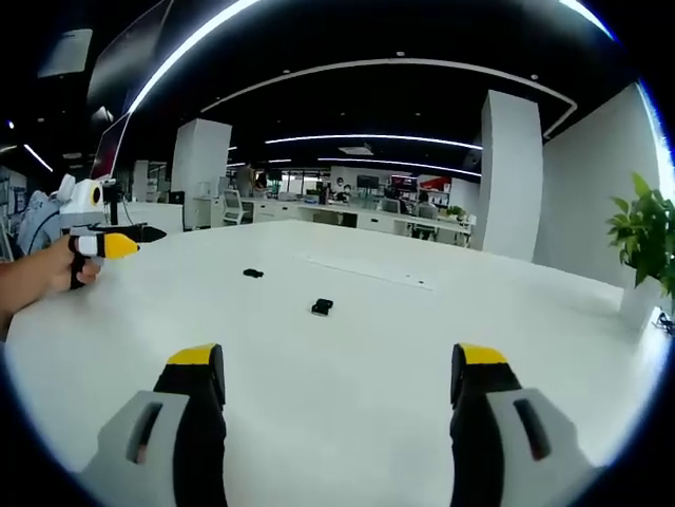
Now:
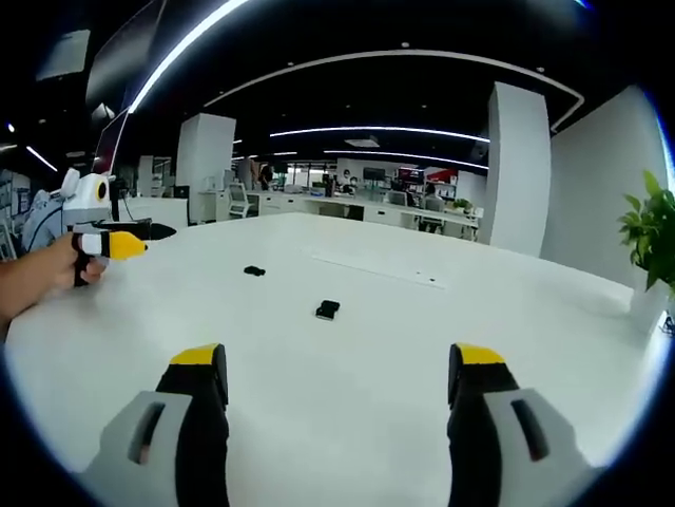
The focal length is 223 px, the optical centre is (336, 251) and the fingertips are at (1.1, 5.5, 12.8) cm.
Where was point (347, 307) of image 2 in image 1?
[342, 307]
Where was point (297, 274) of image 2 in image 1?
[294, 277]
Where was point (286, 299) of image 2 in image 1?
[283, 299]
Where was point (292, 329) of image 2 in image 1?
[288, 330]
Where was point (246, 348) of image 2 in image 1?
[241, 349]
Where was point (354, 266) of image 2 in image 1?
[349, 270]
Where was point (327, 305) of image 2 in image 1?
[321, 303]
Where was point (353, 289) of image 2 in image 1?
[348, 291]
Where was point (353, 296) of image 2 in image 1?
[348, 297]
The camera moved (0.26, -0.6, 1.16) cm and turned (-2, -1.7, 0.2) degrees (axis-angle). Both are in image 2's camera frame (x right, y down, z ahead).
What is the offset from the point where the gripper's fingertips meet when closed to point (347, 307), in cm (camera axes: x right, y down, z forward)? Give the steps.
In image 1: (342, 307)
Lens distortion: small
Corrected for the turn = (342, 307) rotated by (2, 1.7, -0.2) degrees = (349, 299)
Parallax in y = 299 - 307 = -8 px, too small to triangulate
Depth by eye: about 25.2 cm
Right of the camera: about 1.3 cm
Down from the camera: about 6.6 cm
Offset = (right, down, depth) - fingertips = (1.3, 6.6, 25.2) - (1.1, 5.5, 12.8) = (0.2, 1.1, 12.4) cm
If I closed now, would that point be between the fingertips? no
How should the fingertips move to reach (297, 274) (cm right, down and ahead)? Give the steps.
In image 1: (294, 277)
Lens distortion: small
Corrected for the turn = (294, 277) rotated by (2, 1.7, -0.2) degrees = (301, 269)
Parallax in y = 269 - 274 = -5 px, too small to triangulate
Depth by eye: about 33.7 cm
Right of the camera = (x - centre x) * depth / focal length = (297 - 336) * 33.7 / 223 = -5.9 cm
Down from the camera = (y - centre y) * depth / focal length = (274 - 251) * 33.7 / 223 = 3.5 cm
Offset = (right, down, depth) - fingertips = (-5.9, 3.5, 33.7) - (1.1, 5.5, 12.8) = (-7.0, -2.0, 20.9) cm
If I closed now, would that point be between the fingertips? no
